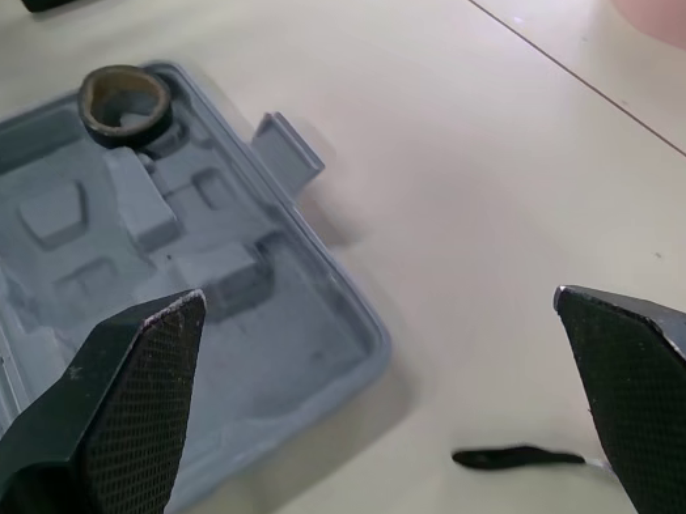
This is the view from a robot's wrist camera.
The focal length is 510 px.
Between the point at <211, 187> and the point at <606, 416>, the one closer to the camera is the point at <606, 416>.
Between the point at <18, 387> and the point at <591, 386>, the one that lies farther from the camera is the point at <18, 387>.
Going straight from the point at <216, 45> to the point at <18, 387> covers 21.5 cm.
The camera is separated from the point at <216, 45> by 30.1 cm.
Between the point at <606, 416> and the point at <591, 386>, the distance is 0.6 cm.
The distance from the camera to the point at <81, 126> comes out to 25.4 cm.
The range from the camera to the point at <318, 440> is 17.6 cm.
